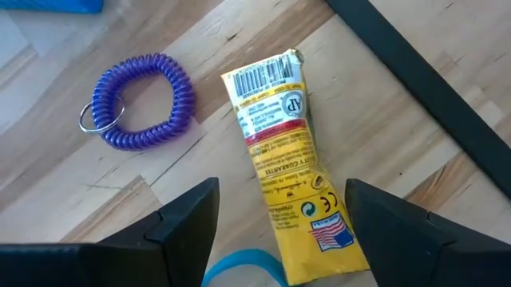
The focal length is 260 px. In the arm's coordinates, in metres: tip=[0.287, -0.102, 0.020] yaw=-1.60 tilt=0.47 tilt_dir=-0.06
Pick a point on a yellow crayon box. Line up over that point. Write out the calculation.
Yellow crayon box: pixel (285, 163)
Where the gripper would land: (281, 190)
Offset right in the image: about 0.002 m
Offset up in the image: about 0.012 m
Image right, in the arm's axes = (cos(yaw), sin(yaw)) = (cos(-1.60), sin(-1.60)) = (-0.029, -1.000)
Image up, in the arm's axes = (-sin(yaw), cos(yaw)) = (1.000, -0.029)
Move = offset right * image right + offset up * image up = 0.002 * (-0.029, -1.000) + 0.012 * (1.000, -0.029) = (0.012, -0.002) m
New position = tip + move = (0.287, -0.102) + (0.012, -0.002) = (0.299, -0.104) m
Distance to move = sqrt(0.012^2 + (-0.002)^2) = 0.012 m
Already lined up (within 0.02 m)? 0.012 < 0.02, so yes
